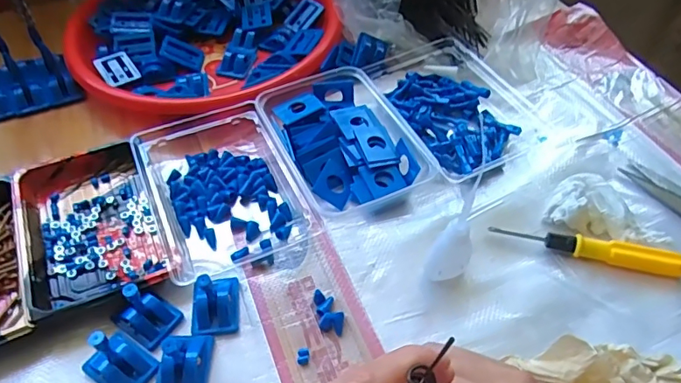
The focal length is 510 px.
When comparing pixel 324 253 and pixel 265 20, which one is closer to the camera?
pixel 324 253

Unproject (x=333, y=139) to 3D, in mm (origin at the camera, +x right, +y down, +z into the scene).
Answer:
(-6, -48, 467)

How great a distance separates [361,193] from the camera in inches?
17.50

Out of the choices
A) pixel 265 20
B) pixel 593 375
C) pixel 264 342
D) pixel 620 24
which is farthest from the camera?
pixel 620 24

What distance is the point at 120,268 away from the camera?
1.333 ft

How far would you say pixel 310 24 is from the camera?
602mm

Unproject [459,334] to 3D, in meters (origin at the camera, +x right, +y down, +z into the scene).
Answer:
(0.086, 0.103, 0.365)

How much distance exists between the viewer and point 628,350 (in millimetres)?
342

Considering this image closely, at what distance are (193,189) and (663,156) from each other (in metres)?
0.435

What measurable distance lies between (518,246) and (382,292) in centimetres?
11.8

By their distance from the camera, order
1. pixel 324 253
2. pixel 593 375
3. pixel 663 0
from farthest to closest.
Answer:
1. pixel 663 0
2. pixel 324 253
3. pixel 593 375

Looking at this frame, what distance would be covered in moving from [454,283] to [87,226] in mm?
310

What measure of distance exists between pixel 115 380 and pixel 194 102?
27.4 cm

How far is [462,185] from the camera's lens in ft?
1.509

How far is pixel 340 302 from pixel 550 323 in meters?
0.154

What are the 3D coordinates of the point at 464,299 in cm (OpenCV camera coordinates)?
(9.4, 8.2, 38.5)

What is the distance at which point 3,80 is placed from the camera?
559 millimetres

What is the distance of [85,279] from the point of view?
15.69 inches

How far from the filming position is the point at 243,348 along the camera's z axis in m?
0.364

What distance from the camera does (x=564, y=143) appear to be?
498 mm

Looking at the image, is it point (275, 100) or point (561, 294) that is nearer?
point (561, 294)

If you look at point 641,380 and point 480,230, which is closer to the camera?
point 641,380

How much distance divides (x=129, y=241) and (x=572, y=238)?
361 mm
